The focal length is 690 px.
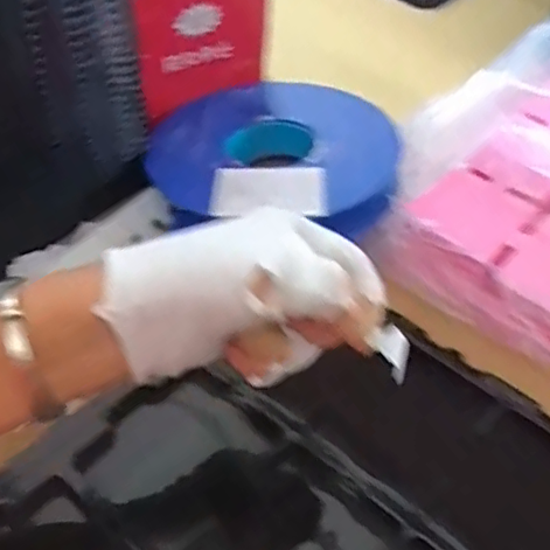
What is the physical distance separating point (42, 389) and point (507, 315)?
1.002 feet

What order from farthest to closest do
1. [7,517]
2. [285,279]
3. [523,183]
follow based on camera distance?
[523,183] → [7,517] → [285,279]

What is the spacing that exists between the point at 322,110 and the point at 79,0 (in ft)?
0.776

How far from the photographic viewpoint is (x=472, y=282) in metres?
0.469

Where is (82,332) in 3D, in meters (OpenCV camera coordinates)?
(-0.079, 0.024, 0.280)

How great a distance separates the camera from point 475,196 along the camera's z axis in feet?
1.769

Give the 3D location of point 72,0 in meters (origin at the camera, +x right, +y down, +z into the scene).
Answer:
(-0.127, -0.172, 0.432)

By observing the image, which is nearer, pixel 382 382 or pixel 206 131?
pixel 382 382

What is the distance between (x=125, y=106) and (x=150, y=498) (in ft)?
0.938

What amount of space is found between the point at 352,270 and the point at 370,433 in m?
0.221

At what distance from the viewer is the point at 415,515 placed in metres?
0.368

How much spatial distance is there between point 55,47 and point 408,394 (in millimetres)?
338

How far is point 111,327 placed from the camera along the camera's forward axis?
0.281 metres

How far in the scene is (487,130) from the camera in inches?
22.95

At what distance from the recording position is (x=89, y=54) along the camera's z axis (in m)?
0.470

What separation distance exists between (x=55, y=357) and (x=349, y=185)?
295 mm

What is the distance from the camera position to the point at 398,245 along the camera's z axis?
505mm

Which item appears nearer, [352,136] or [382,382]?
[382,382]

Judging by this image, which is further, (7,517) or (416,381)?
(416,381)

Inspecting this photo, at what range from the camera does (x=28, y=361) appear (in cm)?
27.8

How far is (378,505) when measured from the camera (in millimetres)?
371

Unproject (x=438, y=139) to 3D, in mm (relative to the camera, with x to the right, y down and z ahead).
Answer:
(140, -116, 591)

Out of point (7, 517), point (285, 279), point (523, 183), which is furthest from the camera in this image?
point (523, 183)
